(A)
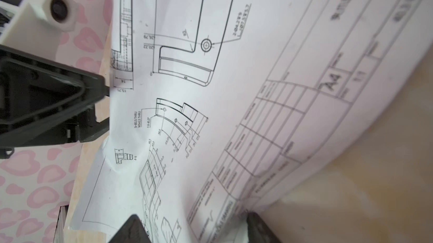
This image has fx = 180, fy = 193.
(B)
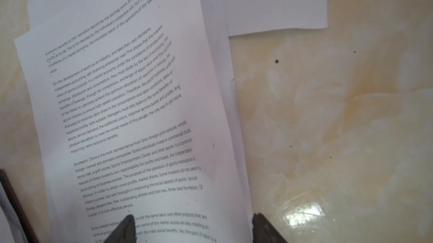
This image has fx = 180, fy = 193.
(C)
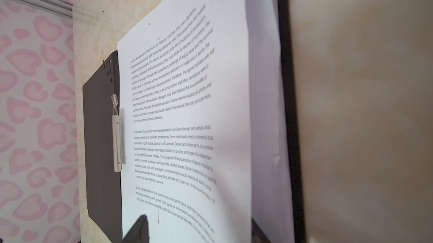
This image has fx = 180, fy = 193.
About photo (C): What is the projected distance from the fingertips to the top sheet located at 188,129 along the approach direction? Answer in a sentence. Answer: Ignoring sideways offset, the top sheet located at 188,129 is ahead of the fingertips along the tool axis by 7 centimetres.
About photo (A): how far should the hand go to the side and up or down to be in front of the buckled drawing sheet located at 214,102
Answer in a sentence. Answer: The alignment correction needed for the buckled drawing sheet located at 214,102 in the tool frame is 2 centimetres right and 5 centimetres up.
